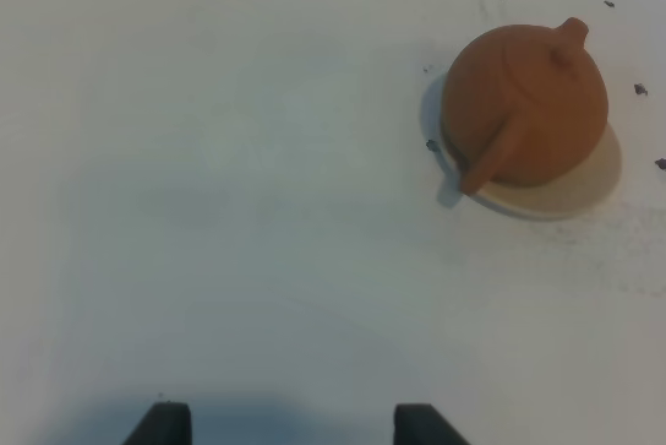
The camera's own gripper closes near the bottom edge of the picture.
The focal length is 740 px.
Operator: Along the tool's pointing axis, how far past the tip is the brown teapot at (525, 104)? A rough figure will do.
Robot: 25 cm
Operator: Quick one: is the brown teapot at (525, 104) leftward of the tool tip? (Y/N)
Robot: N
